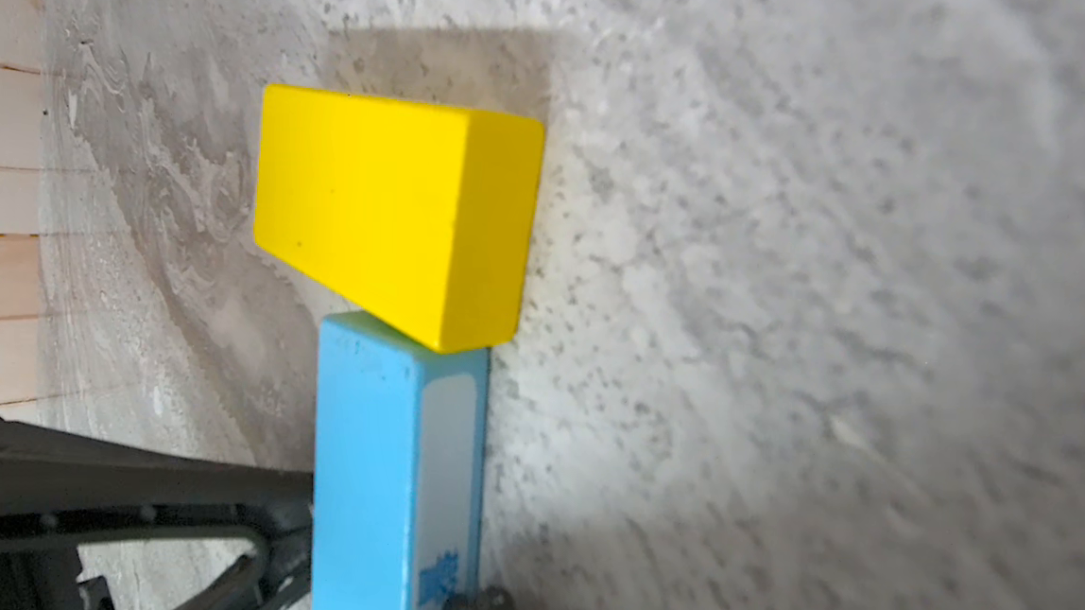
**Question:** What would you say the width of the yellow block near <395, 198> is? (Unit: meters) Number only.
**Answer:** 0.028

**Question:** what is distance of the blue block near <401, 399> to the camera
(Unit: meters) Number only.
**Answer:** 0.085

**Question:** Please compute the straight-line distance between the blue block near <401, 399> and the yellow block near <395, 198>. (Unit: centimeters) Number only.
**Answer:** 2.5

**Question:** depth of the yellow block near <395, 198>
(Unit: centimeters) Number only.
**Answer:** 8.7

